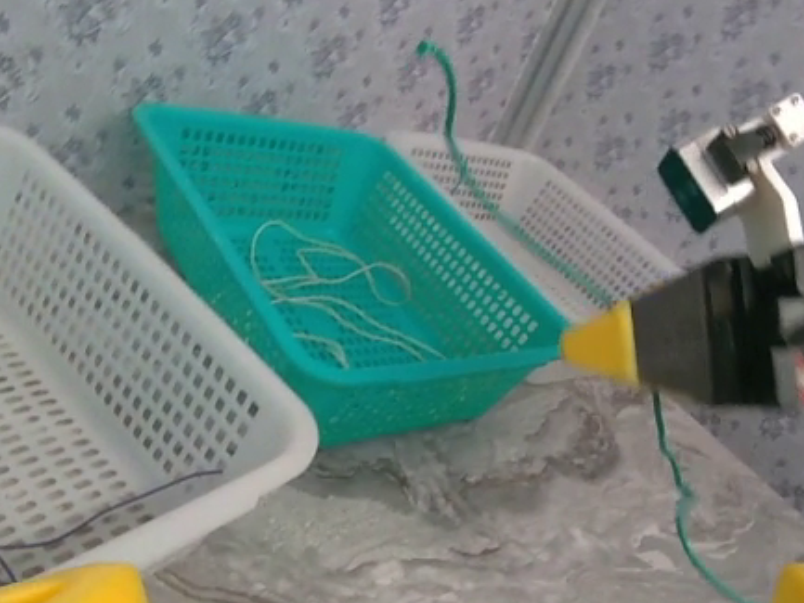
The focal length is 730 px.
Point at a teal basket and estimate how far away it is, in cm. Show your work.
Pixel: (234, 173)
Edge pixels: (219, 113), (473, 416)
Size in the image = √((473 − 219)² + (416 − 113)²) = 395 px
Physical size ≈ 34.9 cm
Depth = focal length × physical size ÷ size in the image = 730 × 34.9 ÷ 395 = 64.5 cm
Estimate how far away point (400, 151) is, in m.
0.803
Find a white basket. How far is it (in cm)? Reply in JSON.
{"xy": [114, 384], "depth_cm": 44.1}
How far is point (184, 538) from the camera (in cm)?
29.5
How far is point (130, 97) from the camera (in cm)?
61.8
